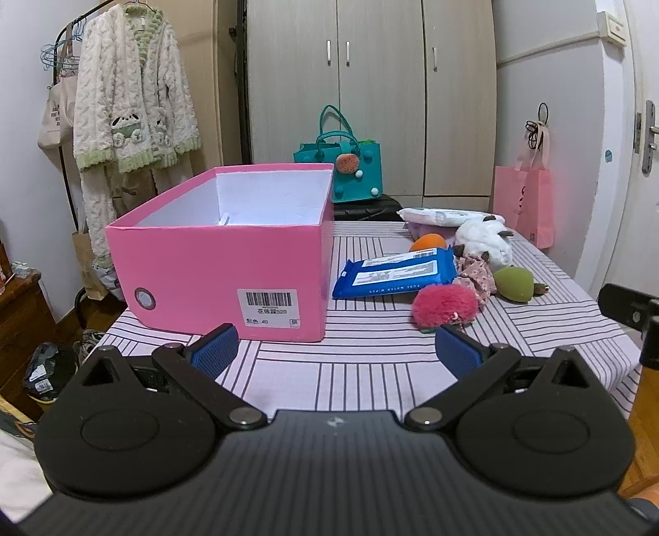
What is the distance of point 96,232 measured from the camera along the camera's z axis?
31.69 inches

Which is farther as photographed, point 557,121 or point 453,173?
point 453,173

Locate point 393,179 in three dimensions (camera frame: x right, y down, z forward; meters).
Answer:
(0.253, -0.310, 1.234)

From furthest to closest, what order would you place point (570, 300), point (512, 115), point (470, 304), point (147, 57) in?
point (512, 115) > point (147, 57) > point (570, 300) > point (470, 304)

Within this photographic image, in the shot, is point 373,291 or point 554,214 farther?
point 554,214

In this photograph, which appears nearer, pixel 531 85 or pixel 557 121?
pixel 557 121

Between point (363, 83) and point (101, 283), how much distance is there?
4.783 feet

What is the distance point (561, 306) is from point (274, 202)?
1.489ft

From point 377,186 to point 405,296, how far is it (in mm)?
796

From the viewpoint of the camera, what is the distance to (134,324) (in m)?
0.280

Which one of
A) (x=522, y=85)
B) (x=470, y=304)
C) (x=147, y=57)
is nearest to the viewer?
(x=470, y=304)

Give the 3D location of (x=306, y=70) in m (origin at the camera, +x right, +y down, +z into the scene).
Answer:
(-0.098, -0.708, 1.029)

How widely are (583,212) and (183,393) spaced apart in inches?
39.13

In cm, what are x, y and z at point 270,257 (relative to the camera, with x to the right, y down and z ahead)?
(-4.6, 0.2, 22.9)

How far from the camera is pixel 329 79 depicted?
3.439 feet

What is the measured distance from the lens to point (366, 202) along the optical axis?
1.099 meters

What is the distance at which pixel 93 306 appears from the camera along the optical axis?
128.1 centimetres

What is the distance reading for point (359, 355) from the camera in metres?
0.253

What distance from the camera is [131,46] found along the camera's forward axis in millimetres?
702

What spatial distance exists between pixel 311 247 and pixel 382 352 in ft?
0.367

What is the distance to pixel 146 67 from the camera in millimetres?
817

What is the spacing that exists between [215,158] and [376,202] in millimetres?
737

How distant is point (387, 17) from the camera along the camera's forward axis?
0.939 metres
